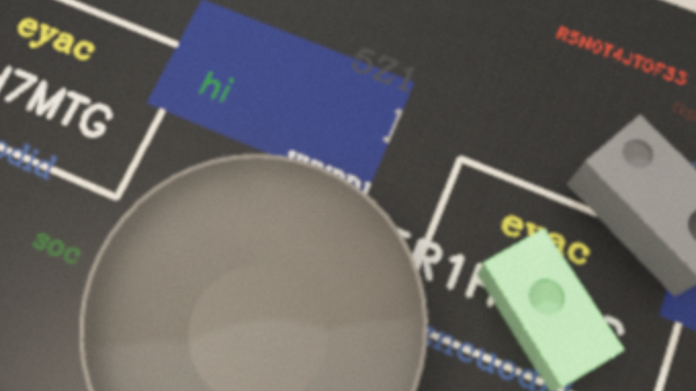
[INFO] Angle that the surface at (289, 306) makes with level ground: 0 degrees
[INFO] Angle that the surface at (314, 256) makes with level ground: 24 degrees
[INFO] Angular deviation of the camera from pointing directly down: 17 degrees
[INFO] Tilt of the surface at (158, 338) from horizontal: 25 degrees
